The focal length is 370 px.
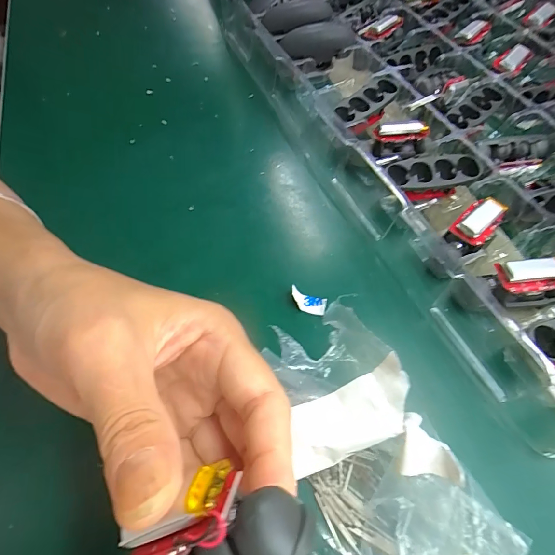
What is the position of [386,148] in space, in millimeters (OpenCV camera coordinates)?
(79, -93, 269)

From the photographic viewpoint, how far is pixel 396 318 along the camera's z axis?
9.75 inches

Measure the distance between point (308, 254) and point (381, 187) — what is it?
7.5 centimetres

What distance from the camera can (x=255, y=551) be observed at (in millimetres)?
84

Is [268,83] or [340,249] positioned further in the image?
[268,83]

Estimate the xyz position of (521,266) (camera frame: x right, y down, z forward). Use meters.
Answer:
(0.135, -0.006, 0.206)

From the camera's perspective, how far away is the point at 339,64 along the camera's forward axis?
0.339m

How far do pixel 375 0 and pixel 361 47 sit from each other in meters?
0.090

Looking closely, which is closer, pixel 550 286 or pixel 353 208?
pixel 550 286

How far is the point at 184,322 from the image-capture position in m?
0.145

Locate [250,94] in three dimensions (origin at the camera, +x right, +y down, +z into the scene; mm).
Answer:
(-24, -164, 335)

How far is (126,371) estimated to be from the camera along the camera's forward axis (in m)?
0.116

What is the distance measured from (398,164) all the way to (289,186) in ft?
0.257

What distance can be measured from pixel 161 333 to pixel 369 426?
0.298 feet

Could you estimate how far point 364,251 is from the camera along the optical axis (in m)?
0.254

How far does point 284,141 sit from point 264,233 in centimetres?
8.7

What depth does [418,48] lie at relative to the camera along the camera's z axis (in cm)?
32.0

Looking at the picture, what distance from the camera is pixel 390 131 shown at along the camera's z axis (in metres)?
0.266

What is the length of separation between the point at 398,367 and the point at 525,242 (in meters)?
0.133

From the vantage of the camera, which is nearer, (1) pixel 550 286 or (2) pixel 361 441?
(2) pixel 361 441

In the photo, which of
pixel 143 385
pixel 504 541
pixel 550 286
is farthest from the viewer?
pixel 550 286

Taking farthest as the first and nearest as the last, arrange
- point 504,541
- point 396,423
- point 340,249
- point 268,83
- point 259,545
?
point 268,83 → point 340,249 → point 504,541 → point 396,423 → point 259,545

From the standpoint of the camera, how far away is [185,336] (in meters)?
0.142
